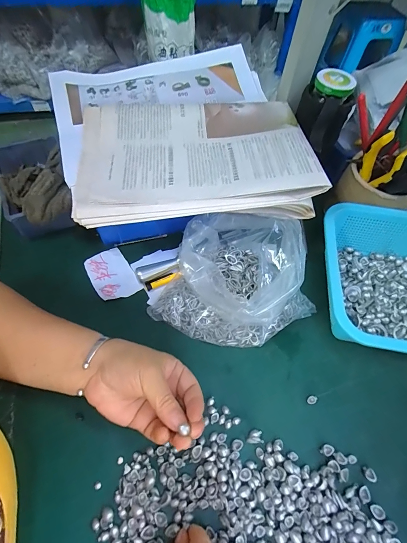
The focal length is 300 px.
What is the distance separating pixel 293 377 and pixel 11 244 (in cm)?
39.3

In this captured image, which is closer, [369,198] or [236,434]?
[236,434]

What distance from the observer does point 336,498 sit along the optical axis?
286mm

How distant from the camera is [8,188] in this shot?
1.281 feet

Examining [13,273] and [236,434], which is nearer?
[236,434]

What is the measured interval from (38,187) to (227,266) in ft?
0.83

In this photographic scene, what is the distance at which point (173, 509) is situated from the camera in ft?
0.89

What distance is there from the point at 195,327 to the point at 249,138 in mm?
248

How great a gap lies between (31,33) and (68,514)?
235.7 centimetres

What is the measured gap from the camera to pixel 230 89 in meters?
0.44

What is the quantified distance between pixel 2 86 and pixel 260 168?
218.3 centimetres

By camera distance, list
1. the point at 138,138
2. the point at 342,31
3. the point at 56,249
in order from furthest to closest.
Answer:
1. the point at 342,31
2. the point at 56,249
3. the point at 138,138

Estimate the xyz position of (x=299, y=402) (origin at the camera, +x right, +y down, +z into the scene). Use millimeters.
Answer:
(107, 146, 331)

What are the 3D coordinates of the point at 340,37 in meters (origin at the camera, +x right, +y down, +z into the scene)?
(0.833, -1.421, 1.804)

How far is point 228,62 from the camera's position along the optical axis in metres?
0.46

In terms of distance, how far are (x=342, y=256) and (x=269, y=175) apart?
178mm

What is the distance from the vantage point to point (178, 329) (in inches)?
14.21

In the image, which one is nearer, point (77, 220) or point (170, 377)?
point (170, 377)

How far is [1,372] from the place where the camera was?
0.888 feet

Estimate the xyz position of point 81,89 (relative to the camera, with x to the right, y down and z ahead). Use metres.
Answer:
(-0.177, -0.264, 0.431)

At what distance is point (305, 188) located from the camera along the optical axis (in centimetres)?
32.5

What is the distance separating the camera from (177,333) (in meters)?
0.36

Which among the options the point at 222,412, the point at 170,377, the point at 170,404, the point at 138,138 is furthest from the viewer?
the point at 138,138
